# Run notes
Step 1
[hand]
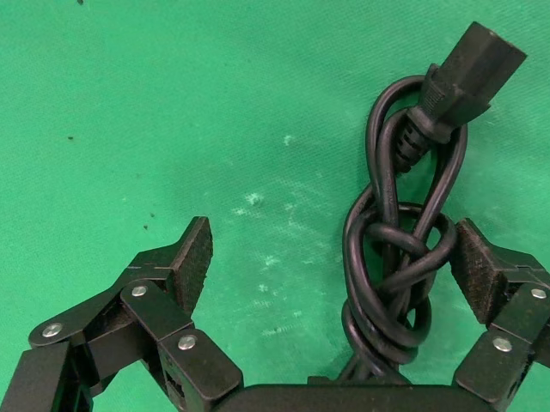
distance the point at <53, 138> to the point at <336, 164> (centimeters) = 13.6
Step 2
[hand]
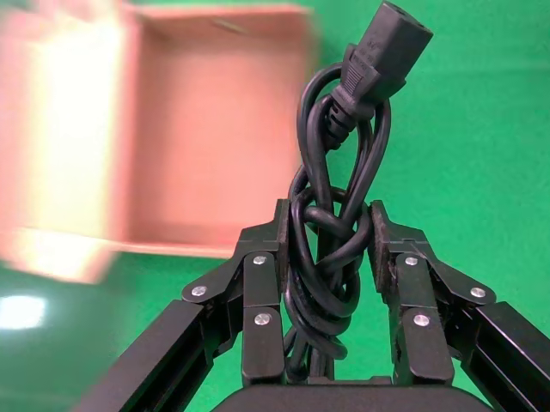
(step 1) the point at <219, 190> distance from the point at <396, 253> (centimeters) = 8.7
